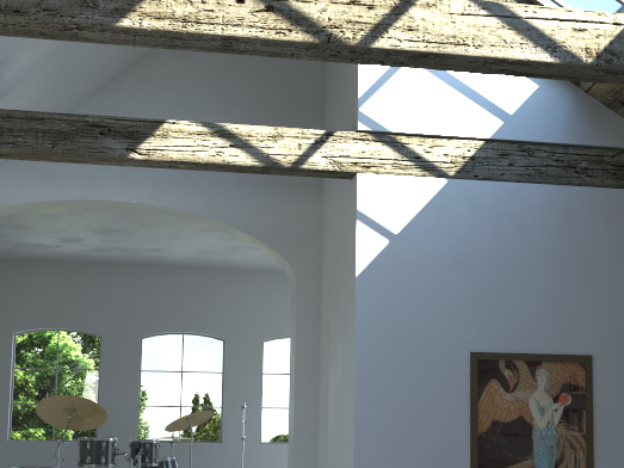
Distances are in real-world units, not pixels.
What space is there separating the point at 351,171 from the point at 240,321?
6416 millimetres

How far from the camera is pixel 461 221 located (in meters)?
6.09

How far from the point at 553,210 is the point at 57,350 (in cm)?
734

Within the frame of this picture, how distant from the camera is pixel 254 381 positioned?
1215 cm

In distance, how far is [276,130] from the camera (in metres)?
6.04

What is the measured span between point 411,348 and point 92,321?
680 cm

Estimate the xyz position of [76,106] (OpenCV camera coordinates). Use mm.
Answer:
(-1551, -836, 7138)

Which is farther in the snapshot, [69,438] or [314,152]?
[69,438]

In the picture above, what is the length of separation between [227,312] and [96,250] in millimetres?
1798

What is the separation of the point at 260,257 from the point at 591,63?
295 inches

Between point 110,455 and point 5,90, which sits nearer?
point 5,90

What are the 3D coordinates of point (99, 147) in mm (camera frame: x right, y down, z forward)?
(-1157, -469, 5873)

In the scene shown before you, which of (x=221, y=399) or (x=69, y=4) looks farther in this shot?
(x=221, y=399)

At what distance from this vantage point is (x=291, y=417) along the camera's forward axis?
7.12 m

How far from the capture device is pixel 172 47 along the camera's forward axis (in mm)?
4155

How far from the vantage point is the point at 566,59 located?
421 centimetres

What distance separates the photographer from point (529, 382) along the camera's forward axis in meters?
5.98

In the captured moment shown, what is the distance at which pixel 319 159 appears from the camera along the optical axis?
238 inches

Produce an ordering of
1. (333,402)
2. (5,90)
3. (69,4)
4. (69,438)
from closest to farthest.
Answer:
(69,4) → (5,90) → (333,402) → (69,438)

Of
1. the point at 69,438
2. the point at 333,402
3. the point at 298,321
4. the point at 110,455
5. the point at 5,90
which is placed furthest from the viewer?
the point at 69,438

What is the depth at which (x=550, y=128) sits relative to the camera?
6.28 metres

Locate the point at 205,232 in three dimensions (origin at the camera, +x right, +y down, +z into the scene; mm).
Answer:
(-997, -13, 10045)

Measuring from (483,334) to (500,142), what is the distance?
1.15 metres
